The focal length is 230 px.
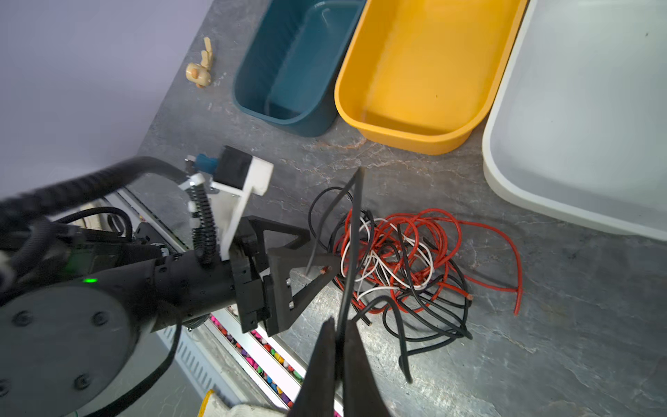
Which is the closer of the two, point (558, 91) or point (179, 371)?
point (558, 91)

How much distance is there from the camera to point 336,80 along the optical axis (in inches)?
11.58

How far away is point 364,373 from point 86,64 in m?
0.71

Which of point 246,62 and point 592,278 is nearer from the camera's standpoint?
point 592,278

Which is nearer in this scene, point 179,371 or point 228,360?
point 228,360

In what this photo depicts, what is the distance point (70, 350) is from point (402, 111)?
338 mm

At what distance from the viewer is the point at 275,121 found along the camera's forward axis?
0.30m

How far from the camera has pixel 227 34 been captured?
0.50 meters

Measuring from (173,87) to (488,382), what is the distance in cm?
72.8

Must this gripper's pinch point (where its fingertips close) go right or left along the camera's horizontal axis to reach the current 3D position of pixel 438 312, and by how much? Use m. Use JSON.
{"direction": "right", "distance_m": 0.109}

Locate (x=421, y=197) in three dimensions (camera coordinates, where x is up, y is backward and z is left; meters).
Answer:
(0.003, -0.278, -0.100)

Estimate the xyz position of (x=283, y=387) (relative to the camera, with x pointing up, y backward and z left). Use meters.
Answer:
(-0.221, -0.295, 0.068)

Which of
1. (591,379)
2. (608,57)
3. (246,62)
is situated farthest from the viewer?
(246,62)

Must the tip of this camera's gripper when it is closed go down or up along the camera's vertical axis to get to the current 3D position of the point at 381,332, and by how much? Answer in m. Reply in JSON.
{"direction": "down", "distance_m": 0.090}

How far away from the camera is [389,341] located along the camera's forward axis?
259mm

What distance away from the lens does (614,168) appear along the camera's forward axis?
0.21 metres

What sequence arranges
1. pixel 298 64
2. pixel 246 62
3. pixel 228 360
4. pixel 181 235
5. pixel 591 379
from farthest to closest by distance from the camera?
pixel 181 235 → pixel 298 64 → pixel 246 62 → pixel 228 360 → pixel 591 379

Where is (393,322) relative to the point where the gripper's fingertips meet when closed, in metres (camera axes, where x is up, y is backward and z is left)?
(-0.078, -0.168, -0.064)

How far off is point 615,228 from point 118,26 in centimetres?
79.8

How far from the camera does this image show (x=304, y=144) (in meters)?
0.36

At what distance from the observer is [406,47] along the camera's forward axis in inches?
12.68

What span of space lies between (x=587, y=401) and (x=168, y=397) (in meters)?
0.51

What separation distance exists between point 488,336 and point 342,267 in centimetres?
15.8

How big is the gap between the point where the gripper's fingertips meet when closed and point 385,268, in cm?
17.7

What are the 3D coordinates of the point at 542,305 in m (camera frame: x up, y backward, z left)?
(-0.092, -0.218, -0.191)

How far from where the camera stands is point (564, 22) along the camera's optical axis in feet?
0.83

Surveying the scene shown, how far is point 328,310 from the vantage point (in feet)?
0.96
